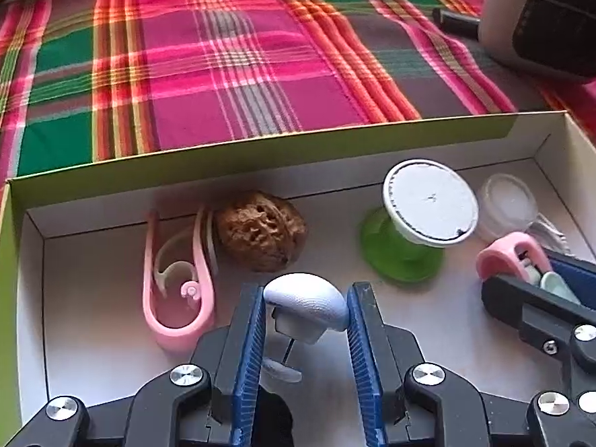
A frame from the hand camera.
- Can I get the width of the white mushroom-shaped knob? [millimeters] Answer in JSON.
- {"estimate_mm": 19}
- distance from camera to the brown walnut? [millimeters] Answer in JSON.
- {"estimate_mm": 124}
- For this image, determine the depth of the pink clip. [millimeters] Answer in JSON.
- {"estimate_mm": 118}
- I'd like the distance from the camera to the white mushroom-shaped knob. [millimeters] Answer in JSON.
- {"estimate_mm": 107}
